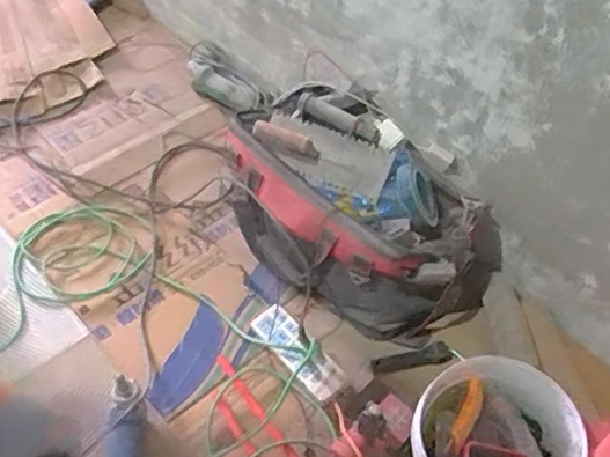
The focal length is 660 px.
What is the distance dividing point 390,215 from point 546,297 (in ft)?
1.215

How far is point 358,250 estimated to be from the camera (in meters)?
1.117

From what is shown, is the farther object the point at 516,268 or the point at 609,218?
the point at 516,268

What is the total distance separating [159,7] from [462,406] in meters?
1.353

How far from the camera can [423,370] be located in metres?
1.275

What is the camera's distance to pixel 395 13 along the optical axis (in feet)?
4.053

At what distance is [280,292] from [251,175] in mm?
254

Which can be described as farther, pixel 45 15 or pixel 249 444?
pixel 45 15

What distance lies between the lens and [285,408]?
4.013ft

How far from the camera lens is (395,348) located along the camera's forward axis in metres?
1.297

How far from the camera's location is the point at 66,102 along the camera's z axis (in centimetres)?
166.9

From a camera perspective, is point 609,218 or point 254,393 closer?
point 609,218

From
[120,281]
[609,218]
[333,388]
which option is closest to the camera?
[609,218]

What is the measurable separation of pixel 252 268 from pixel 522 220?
0.557 metres

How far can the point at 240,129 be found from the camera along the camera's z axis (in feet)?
4.245

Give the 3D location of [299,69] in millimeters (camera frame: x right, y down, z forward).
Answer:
(-13, -369, 1543)

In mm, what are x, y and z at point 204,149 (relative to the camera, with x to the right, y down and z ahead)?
(-237, -186, 1569)

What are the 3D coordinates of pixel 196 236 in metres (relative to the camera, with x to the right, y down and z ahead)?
(-0.241, 0.018, 1.472)

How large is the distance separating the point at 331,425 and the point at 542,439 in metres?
0.365

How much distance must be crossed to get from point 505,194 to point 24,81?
119.4 cm

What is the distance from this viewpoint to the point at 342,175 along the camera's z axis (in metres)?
1.250

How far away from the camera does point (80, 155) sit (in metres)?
1.591

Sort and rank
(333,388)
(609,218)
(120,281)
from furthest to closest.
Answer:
(120,281) > (333,388) > (609,218)
